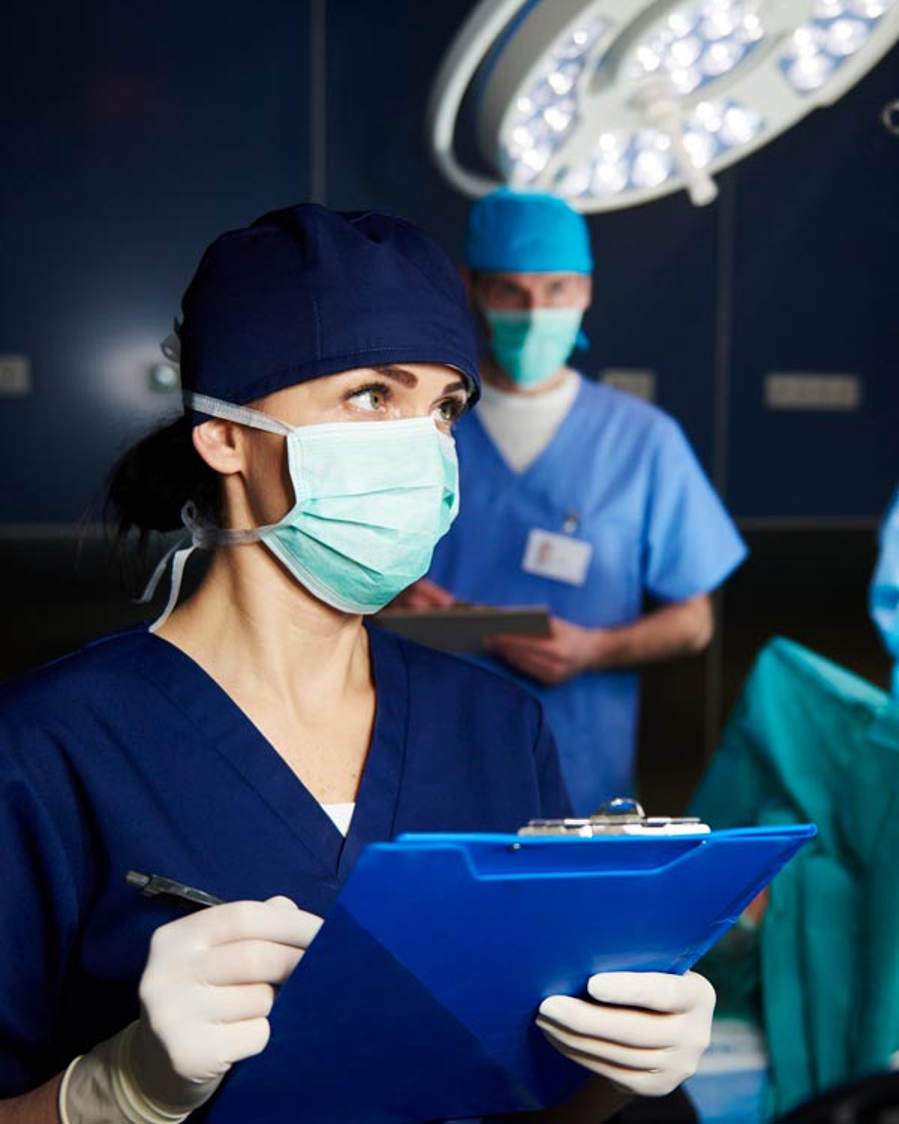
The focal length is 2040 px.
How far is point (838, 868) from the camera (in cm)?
178.3
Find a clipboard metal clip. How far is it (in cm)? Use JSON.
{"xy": [618, 823], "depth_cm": 120.9}
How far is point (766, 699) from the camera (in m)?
1.947
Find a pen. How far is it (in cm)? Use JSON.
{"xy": [171, 890], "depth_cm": 125.7}
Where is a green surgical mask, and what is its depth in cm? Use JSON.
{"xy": [351, 505], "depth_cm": 144.5}
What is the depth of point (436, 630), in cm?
214.1
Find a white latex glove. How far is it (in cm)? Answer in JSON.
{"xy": [634, 1028], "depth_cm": 124.5}
